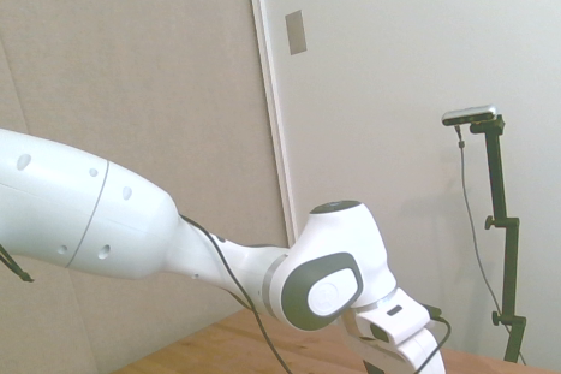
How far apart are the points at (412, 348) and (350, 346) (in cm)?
17.7
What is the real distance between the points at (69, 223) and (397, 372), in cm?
43.9
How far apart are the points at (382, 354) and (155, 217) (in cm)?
36.5
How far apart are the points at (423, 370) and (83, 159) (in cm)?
43.8
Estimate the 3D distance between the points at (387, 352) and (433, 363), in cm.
7.1
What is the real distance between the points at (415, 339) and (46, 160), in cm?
43.7
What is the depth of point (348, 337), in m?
0.726
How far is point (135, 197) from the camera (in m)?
0.425
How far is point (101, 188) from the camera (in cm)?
42.3
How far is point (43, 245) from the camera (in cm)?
40.7
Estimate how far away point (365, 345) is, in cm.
68.7
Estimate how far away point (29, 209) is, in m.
0.387
